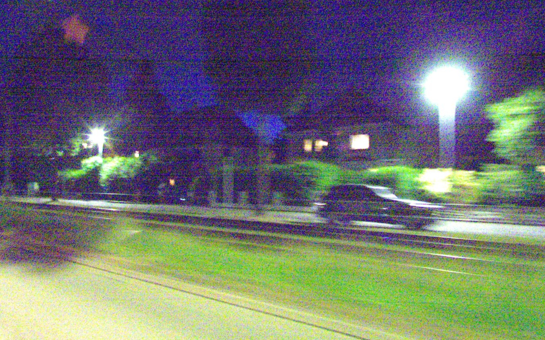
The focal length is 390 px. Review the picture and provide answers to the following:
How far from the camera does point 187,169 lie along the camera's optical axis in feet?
127

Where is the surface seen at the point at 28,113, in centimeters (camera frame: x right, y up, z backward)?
(-1759, 403, -2666)

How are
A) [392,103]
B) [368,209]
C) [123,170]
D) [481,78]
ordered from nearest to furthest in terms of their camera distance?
[368,209] → [481,78] → [123,170] → [392,103]

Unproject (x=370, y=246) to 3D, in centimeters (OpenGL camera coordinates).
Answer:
(243, -187, -1029)

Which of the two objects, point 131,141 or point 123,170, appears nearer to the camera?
point 123,170

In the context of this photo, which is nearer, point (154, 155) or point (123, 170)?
point (123, 170)

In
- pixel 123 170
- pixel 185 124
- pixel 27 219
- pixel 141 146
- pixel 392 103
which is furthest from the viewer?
pixel 141 146

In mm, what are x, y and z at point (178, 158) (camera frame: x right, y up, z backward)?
(-9487, 1101, -39043)

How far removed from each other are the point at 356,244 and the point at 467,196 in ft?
39.1

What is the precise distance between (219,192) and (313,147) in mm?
11169

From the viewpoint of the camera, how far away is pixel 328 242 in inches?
416

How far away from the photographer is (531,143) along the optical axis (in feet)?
60.2

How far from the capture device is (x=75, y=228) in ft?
30.5

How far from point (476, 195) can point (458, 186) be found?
1477 millimetres

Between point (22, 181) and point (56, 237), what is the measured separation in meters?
53.3

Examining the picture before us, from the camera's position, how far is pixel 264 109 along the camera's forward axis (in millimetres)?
18255

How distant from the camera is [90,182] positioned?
120 feet

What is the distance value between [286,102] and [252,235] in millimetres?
7311

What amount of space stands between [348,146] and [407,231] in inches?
797

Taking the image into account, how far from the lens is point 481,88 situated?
2215cm

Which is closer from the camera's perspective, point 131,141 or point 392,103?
point 392,103

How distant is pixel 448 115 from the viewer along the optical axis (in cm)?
1953

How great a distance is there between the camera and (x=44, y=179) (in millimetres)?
44087
